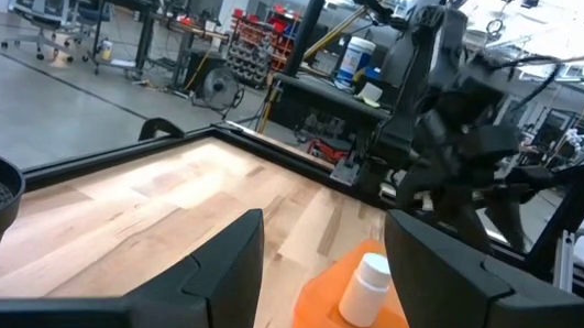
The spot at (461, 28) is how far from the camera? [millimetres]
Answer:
Roughly 589 mm.
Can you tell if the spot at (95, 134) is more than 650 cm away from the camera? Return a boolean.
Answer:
false
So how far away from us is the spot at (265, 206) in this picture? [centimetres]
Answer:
About 61.1 cm.
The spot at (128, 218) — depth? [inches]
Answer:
Somewhere near 17.4 in.
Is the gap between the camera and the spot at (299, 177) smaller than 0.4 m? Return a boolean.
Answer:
false
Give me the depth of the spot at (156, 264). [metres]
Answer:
0.382 m, roughly.
